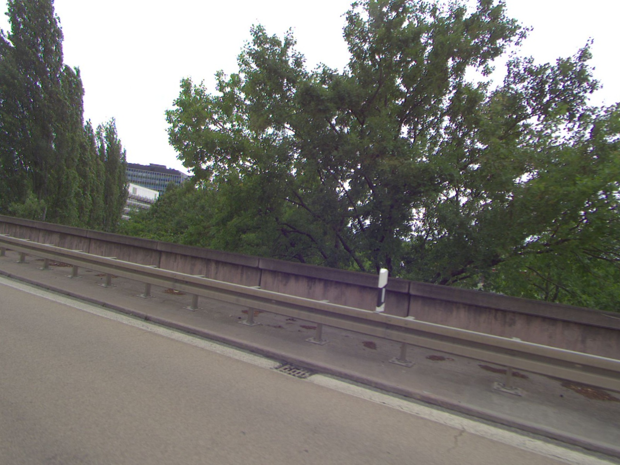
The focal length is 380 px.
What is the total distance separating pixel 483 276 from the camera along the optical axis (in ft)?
21.5

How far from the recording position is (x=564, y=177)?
6001mm

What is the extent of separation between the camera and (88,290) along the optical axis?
8006 mm

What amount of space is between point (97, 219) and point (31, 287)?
42.5 m

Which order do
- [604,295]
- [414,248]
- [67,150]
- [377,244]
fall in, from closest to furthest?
[377,244], [604,295], [414,248], [67,150]

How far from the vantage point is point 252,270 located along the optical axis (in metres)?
7.74

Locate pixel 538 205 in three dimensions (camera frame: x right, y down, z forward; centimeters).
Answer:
(381, -43, 619)

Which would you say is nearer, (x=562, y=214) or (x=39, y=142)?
(x=562, y=214)

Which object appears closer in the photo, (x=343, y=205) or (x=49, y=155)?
(x=343, y=205)

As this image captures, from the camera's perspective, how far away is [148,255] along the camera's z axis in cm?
942

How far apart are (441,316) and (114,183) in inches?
2347

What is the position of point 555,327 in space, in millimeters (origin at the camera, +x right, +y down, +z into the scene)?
(3422, 1279, 5135)

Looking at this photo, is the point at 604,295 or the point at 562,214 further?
the point at 604,295

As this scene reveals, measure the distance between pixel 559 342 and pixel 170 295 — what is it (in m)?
7.14

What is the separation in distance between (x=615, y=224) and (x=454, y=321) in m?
2.67

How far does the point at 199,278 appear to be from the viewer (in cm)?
705

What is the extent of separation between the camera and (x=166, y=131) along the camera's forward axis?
1115 cm

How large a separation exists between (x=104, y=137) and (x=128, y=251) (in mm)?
54200

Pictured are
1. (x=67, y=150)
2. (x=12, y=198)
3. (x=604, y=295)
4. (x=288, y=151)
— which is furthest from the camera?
(x=67, y=150)

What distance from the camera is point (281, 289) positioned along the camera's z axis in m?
7.34

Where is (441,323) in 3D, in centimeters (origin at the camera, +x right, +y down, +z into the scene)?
(205, 137, 584)

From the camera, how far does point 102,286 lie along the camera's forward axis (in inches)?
330

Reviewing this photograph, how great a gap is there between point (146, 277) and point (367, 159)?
4.62 metres
